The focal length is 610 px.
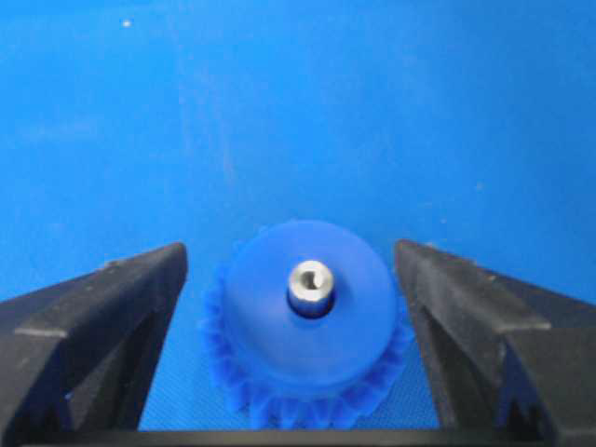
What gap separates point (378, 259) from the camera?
17.0cm

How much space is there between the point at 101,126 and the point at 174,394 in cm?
11.4

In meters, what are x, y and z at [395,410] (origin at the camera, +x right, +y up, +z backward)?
(0.032, -0.057, -0.193)

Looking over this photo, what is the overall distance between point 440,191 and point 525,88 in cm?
7.2

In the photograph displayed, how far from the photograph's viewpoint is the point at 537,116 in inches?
10.13

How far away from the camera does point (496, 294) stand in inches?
4.03

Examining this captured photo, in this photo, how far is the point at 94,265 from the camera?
21.2 centimetres

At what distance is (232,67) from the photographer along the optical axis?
0.26 metres

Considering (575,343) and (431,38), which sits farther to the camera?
(431,38)

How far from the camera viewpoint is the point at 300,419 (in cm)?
16.5

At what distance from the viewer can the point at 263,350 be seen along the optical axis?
15.5 cm

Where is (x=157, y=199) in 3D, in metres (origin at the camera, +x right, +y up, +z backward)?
(-0.051, 0.012, -0.227)

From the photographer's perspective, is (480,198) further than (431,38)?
No

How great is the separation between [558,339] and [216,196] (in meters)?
0.16

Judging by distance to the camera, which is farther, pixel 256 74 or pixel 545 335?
pixel 256 74

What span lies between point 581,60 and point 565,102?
0.095ft

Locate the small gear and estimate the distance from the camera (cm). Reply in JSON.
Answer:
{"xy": [306, 321], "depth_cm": 15.9}

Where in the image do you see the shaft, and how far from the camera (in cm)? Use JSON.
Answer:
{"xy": [309, 282], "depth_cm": 15.5}

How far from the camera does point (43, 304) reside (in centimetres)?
9.8
